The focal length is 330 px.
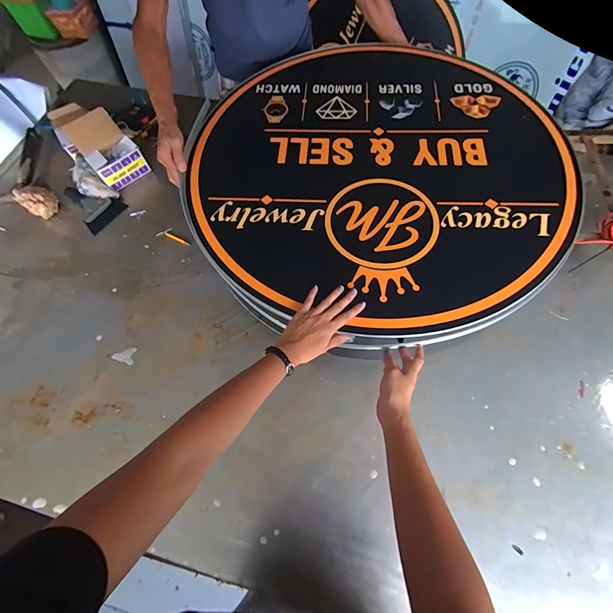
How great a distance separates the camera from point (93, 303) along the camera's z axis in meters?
0.834

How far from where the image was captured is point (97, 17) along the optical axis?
194.0cm

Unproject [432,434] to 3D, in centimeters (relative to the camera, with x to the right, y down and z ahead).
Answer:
(25.9, 26.2, 65.8)

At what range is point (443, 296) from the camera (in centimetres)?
60.9

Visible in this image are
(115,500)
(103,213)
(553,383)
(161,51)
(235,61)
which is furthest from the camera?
(235,61)

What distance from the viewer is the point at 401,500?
0.402 meters

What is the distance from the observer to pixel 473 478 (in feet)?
2.046

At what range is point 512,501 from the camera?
0.606 metres

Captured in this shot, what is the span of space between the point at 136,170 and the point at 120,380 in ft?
2.042

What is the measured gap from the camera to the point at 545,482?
24.13 inches

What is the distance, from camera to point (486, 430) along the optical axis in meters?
0.658

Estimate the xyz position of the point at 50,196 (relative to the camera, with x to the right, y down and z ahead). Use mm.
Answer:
(-725, -310, 943)

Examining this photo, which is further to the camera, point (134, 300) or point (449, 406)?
point (134, 300)

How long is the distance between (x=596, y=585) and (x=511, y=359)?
39.5 centimetres

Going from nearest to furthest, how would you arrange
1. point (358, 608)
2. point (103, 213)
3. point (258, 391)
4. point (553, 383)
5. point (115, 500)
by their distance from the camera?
point (115, 500) < point (258, 391) < point (358, 608) < point (553, 383) < point (103, 213)

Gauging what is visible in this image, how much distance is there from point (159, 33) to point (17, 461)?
100.7 centimetres

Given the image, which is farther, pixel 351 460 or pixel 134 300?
pixel 134 300

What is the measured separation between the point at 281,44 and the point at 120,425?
115.4 cm

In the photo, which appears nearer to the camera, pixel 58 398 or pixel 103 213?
pixel 58 398

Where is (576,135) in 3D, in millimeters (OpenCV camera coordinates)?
(749, -472, 895)

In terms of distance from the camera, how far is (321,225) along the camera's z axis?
701mm

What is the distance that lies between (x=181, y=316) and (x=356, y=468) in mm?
531

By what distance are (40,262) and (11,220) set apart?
0.210 meters
